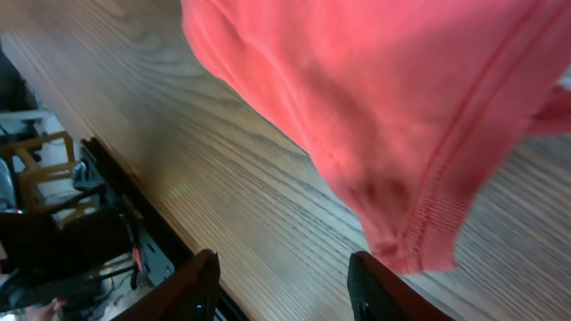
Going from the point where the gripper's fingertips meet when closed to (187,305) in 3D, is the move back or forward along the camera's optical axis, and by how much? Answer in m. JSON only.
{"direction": "back", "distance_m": 0.027}

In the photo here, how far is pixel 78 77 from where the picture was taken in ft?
1.35

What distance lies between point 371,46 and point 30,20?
59.5 cm

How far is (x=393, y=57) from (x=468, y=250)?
0.388ft

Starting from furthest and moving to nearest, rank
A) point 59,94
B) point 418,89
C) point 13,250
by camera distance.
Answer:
point 59,94, point 13,250, point 418,89

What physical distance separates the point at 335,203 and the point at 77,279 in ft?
0.95

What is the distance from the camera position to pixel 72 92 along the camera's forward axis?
438 millimetres

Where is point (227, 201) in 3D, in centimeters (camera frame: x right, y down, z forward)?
(-5.3, 4.0, 27.8)

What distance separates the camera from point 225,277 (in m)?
0.31

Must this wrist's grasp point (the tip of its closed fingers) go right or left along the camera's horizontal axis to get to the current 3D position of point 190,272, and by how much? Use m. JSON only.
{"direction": "left", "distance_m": 0.024}

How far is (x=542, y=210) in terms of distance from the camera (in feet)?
0.45

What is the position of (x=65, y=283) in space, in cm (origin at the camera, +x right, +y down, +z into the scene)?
(-22.2, 12.7, 29.3)

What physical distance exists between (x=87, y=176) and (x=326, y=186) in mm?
370

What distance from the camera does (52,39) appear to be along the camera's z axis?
437 millimetres

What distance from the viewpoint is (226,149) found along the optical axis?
0.26 metres

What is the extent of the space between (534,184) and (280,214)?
0.17 m

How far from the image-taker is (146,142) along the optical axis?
341 mm

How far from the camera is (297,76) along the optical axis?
5.54 inches

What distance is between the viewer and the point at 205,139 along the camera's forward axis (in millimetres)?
276

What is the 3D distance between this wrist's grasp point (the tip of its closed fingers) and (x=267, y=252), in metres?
0.18

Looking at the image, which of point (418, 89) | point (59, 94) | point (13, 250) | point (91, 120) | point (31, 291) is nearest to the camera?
point (418, 89)

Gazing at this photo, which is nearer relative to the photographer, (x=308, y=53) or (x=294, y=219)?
(x=308, y=53)

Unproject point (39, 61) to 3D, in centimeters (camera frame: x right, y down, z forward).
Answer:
(-41.6, -16.7, 49.0)

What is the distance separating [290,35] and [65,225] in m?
0.32

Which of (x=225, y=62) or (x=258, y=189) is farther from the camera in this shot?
(x=258, y=189)

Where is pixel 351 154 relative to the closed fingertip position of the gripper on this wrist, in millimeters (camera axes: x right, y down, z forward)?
(32, -37, 41)
